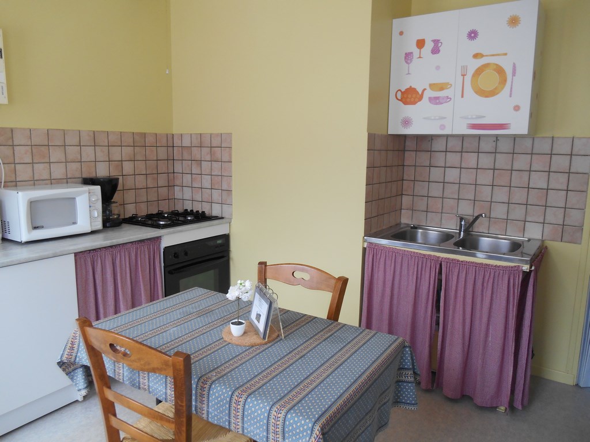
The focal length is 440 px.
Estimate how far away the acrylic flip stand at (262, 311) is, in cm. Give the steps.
Endpoints: (257, 283), (266, 340)
Physical size: about 20.0 cm
Apparent size = sqrt((266 - 257)^2 + (340 - 283)^2) = 58 px
Depth = focal length * physical size / apparent size = 440 * 20.0 / 58 = 151.7 cm
